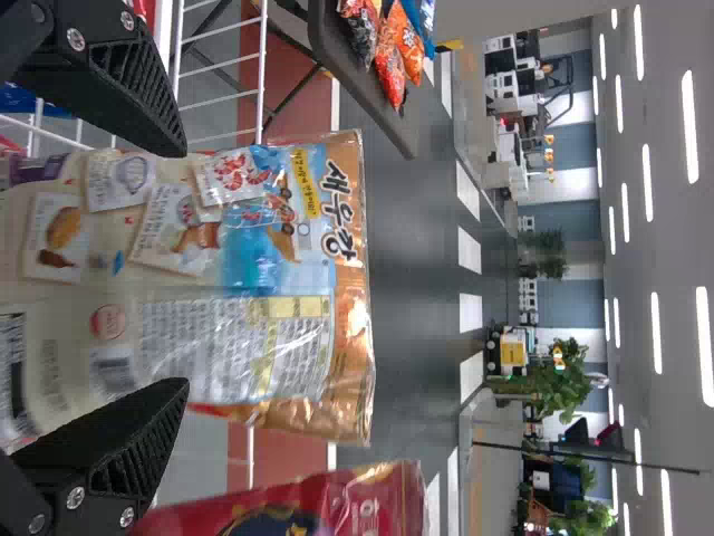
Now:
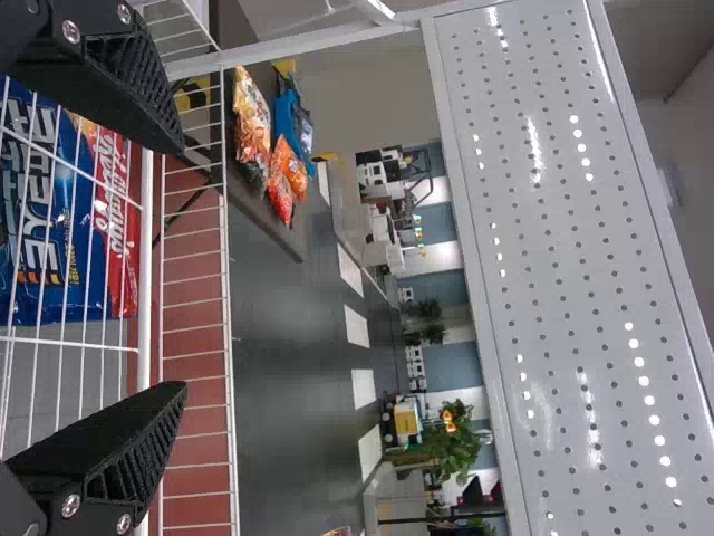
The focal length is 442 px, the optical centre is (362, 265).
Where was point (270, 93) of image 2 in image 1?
out of view
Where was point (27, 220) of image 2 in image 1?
out of view
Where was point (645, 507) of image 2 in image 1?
out of view
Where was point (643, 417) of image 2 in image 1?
out of view
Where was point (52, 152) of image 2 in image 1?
out of view
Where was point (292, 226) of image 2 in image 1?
[403, 113]
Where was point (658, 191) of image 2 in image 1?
out of view
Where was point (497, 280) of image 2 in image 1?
out of view
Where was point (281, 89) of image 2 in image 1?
out of view
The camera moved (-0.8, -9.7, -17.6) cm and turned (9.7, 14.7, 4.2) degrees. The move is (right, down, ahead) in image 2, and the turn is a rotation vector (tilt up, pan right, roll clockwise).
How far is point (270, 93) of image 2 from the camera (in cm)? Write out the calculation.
In image 1: out of view, so can't triangulate
Estimated depth ≈ 169.1 cm
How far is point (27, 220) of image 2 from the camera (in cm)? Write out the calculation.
In image 1: out of view, so can't triangulate
Estimated depth ≈ 40.5 cm
